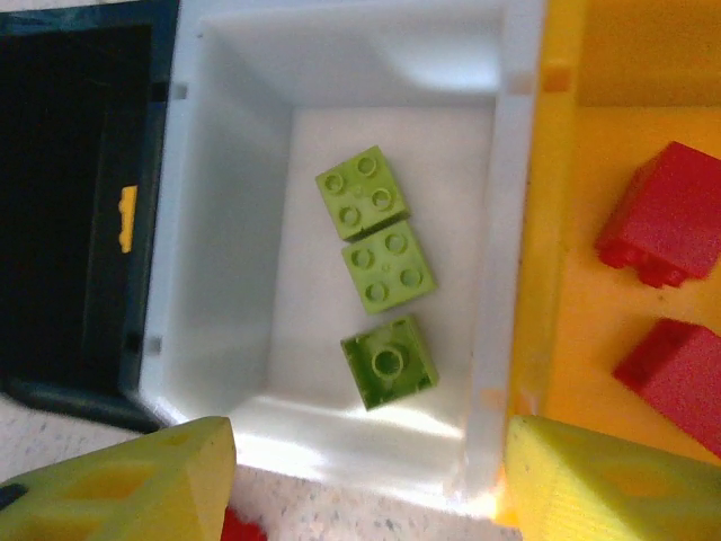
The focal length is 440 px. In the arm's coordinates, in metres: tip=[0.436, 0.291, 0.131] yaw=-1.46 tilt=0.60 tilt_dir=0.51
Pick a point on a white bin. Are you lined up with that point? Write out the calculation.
White bin: pixel (286, 87)
Going straight down, the gripper lands at: (425, 376)
Gap right in the image ≈ -0.057 m
Gap up in the image ≈ 0.128 m
Image right, in the arm's axes = (cos(yaw), sin(yaw)) = (cos(-1.46), sin(-1.46)) = (0.111, -0.994)
Image up, in the arm's axes = (-sin(yaw), cos(yaw)) = (0.994, 0.111)
Move = gap right × image right + gap up × image up = -0.057 × (0.111, -0.994) + 0.128 × (0.994, 0.111) = (0.121, 0.071) m
Target = tip + move = (0.436, 0.291) + (0.121, 0.071) = (0.557, 0.362) m
Distance to move = √(0.121² + 0.071²) = 0.140 m
Lined up (within 0.02 m)? 0.140 ≥ 0.02, so no
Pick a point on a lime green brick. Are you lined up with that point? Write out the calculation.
Lime green brick: pixel (364, 200)
Going straight down, the gripper lands at: (425, 376)
Gap right in the image ≈ -0.024 m
Gap up in the image ≈ 0.076 m
Image right, in the arm's axes = (cos(yaw), sin(yaw)) = (cos(-1.46), sin(-1.46)) = (0.111, -0.994)
Image up, in the arm's axes = (-sin(yaw), cos(yaw)) = (0.994, 0.111)
Move = gap right × image right + gap up × image up = -0.024 × (0.111, -0.994) + 0.076 × (0.994, 0.111) = (0.073, 0.032) m
Target = tip + move = (0.436, 0.291) + (0.073, 0.032) = (0.509, 0.323) m
Distance to move = √(0.073² + 0.032²) = 0.080 m
Lined up (within 0.02 m)? 0.080 ≥ 0.02, so no
